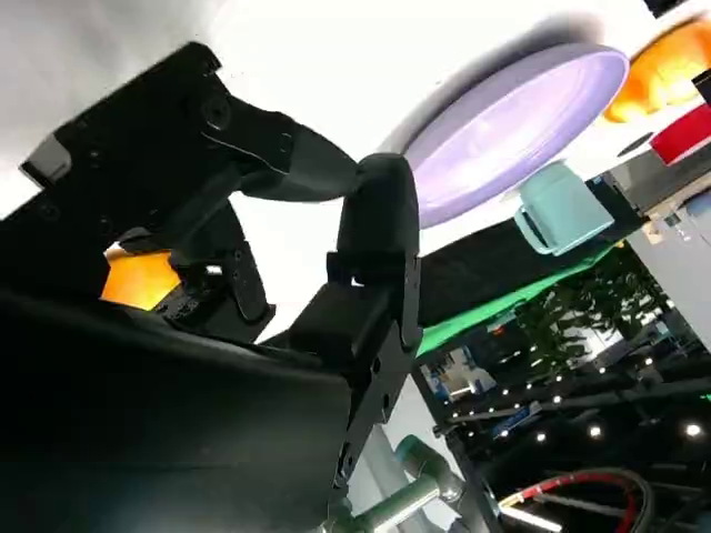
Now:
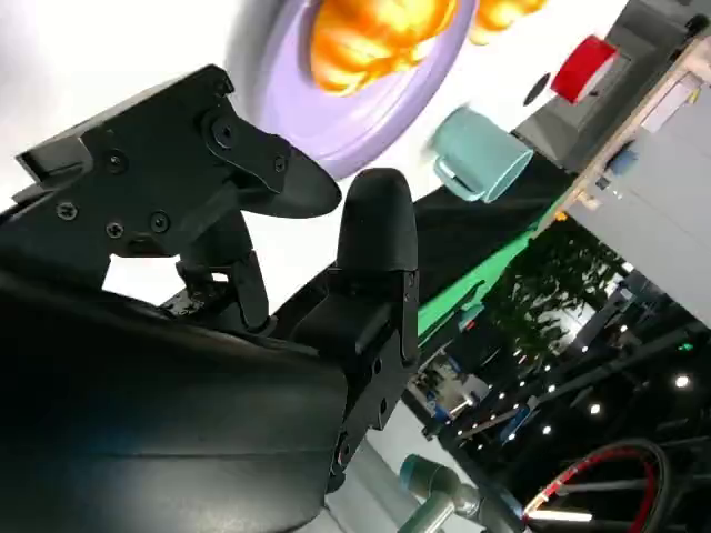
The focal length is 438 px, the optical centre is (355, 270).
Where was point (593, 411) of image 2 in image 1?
[593, 433]
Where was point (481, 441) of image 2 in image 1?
[473, 429]
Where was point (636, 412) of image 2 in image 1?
[635, 445]
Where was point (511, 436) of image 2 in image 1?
[504, 433]
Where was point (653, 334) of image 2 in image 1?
[677, 376]
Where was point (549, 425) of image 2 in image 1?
[544, 434]
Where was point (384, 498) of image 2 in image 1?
[376, 464]
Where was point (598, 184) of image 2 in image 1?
[667, 220]
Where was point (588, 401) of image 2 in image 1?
[590, 422]
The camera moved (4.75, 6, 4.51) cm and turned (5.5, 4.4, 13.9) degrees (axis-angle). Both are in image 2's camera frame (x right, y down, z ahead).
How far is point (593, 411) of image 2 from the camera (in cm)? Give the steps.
Same point in image 1: (593, 433)
Lens distortion: small
Corrected for the turn = (593, 433) rotated by (-5.5, -4.4, -13.9) degrees = (595, 416)
Shift in y = 416 - 411 = 5 px, too small to triangulate
Depth by eye ~ 443.9 cm
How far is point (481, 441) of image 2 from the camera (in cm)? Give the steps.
Same point in image 1: (473, 429)
Lens distortion: small
Corrected for the turn = (473, 429) rotated by (-5.5, -4.4, -13.9) degrees = (482, 444)
Shift in y = 444 - 441 = 3 px, too small to triangulate
Depth by eye ~ 522.3 cm
